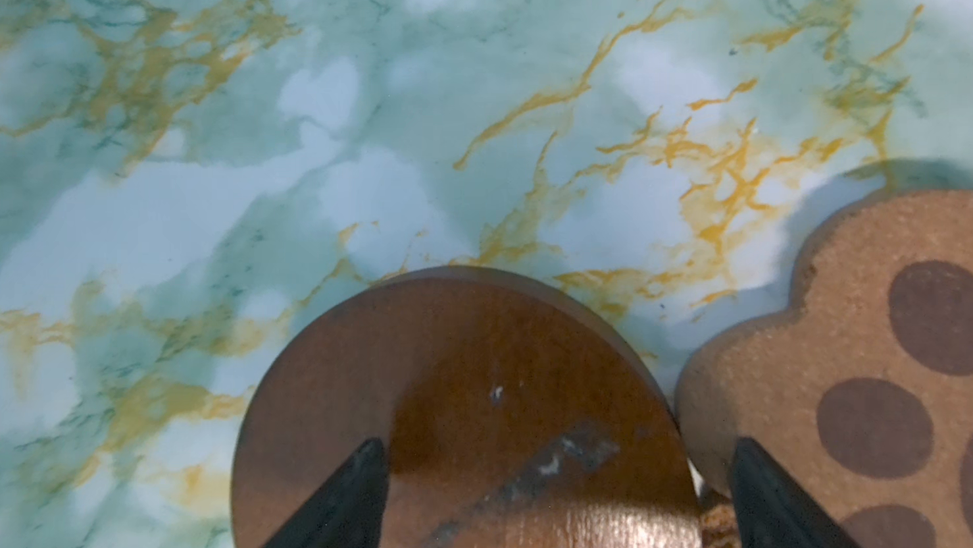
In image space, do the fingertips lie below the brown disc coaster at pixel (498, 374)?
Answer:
Yes.
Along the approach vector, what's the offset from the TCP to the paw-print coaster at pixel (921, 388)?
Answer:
Approx. 0.6 cm.
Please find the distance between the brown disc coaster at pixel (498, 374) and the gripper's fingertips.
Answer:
Approx. 2.1 cm.
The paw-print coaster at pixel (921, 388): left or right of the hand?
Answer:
Right.
